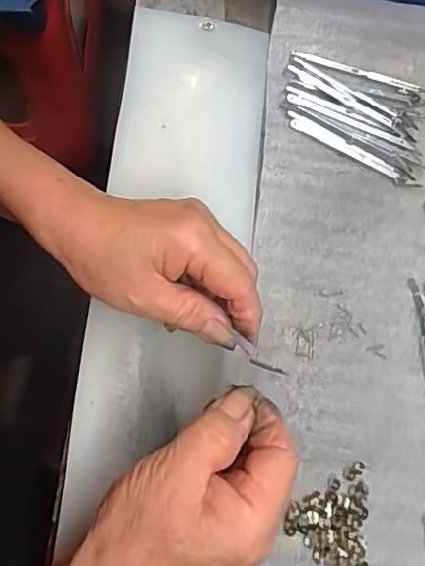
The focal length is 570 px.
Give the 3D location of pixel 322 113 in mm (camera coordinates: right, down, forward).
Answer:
(73, -113, 376)

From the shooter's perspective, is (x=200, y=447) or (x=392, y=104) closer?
(x=200, y=447)

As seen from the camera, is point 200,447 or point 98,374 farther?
point 98,374

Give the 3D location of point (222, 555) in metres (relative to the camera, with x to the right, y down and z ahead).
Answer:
(0.002, 0.103, 0.250)

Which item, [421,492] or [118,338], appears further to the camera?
[421,492]

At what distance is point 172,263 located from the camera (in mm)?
272

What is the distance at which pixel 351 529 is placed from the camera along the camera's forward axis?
367 mm

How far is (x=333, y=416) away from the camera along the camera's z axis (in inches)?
14.64

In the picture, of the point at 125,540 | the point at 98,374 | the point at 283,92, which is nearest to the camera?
the point at 125,540

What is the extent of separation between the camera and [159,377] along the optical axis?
34.4 cm

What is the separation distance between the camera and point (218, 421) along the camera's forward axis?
273mm

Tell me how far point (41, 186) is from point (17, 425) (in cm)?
30.5

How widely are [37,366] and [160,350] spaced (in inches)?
8.25

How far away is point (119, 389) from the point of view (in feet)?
1.11

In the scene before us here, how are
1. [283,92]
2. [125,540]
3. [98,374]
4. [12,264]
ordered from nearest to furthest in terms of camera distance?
[125,540] < [98,374] < [283,92] < [12,264]

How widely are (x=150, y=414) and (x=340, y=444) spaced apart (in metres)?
0.12

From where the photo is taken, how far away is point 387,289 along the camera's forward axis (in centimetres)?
38.6

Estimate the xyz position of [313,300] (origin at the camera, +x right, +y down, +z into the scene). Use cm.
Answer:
(6.1, 0.8, 37.3)

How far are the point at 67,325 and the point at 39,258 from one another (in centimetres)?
6.4

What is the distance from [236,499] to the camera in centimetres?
25.9

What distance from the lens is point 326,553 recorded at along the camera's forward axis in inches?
14.25

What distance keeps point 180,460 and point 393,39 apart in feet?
1.00
